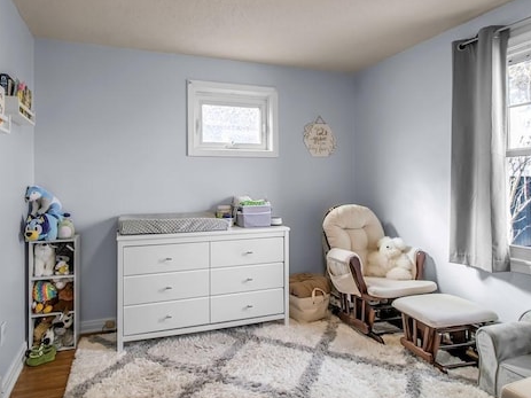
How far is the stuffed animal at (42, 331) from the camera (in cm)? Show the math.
Endpoints: (40, 318), (40, 343)
Actual span ≈ 18.1 cm
Span in pixels = 343 − 318 = 25 px
Focal length ≈ 340 px
Distance = focal length × actual span ÷ span in pixels = 340 × 18.1 ÷ 25 = 246.2 cm
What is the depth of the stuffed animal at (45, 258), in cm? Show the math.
Endpoints: (44, 243), (44, 276)
Actual span ≈ 23.6 cm
Span in pixels = 276 − 243 = 33 px
Distance = focal length × actual span ÷ span in pixels = 340 × 23.6 ÷ 33 = 243.2 cm
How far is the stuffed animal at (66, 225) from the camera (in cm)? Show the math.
Endpoints: (65, 212), (66, 238)
Actual span ≈ 19.0 cm
Span in pixels = √((66 − 65)² + (238 − 212)²) = 26 px
Distance = focal length × actual span ÷ span in pixels = 340 × 19.0 ÷ 26 = 248.5 cm
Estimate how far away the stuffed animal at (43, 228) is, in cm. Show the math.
Endpoints: (24, 227), (58, 227)
Actual span ≈ 23.6 cm
Span in pixels = 58 − 24 = 34 px
Distance = focal length × actual span ÷ span in pixels = 340 × 23.6 ÷ 34 = 236.0 cm
